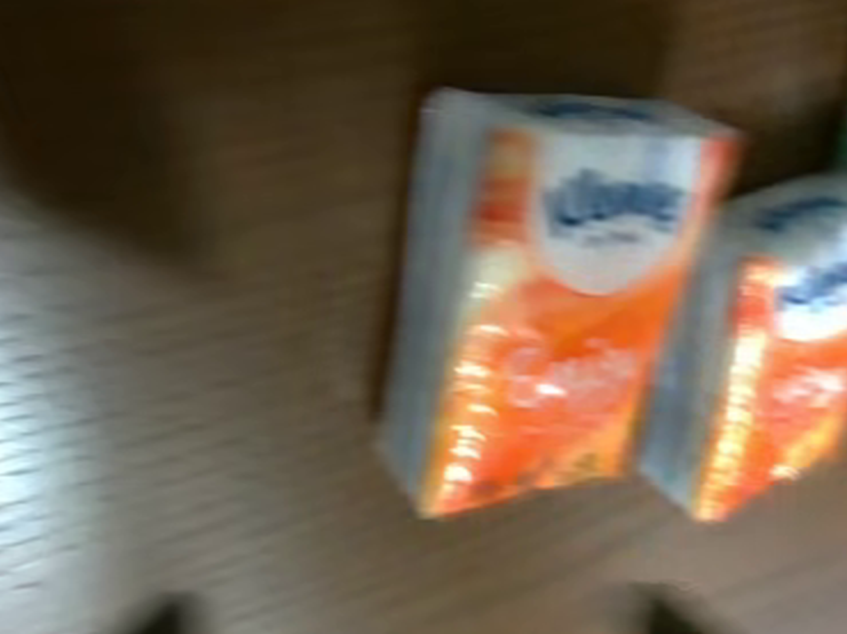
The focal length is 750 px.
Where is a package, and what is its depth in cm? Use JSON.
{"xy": [568, 181], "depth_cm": 11.7}
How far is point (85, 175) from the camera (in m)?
0.110
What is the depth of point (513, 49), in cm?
12.9
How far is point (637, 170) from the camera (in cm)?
12.1
